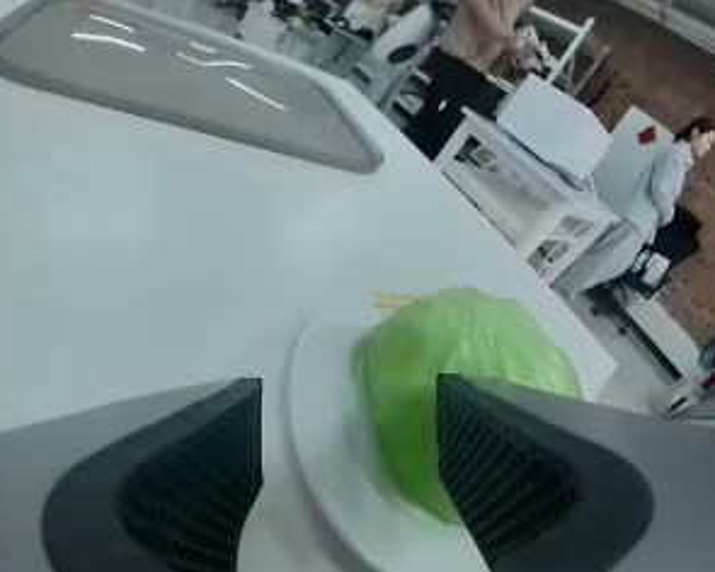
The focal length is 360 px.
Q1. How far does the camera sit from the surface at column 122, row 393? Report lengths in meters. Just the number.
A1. 0.117

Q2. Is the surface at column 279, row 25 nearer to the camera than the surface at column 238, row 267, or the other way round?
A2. surface at column 238, row 267

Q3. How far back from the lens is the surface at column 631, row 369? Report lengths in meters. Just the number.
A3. 2.435

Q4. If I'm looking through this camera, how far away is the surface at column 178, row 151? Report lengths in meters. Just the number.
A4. 0.215

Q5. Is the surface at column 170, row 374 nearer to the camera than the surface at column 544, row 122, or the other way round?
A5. surface at column 170, row 374

